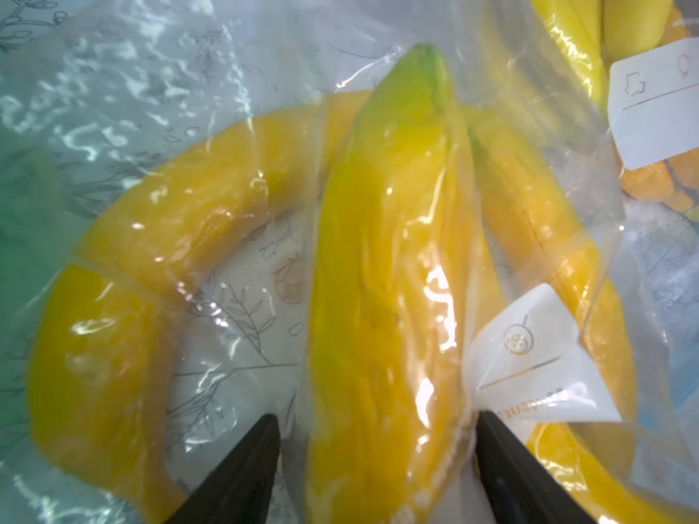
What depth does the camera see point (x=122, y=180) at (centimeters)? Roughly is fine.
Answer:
About 13 cm.
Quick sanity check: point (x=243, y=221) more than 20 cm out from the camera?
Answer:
No.
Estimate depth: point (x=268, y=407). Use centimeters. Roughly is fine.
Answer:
12 cm from the camera.
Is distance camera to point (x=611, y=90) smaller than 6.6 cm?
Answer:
No.
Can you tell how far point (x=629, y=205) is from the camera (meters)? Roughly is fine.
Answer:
0.21 m from the camera.
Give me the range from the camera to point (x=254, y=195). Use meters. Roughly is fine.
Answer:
Point (x=254, y=195) sits about 0.13 m away.
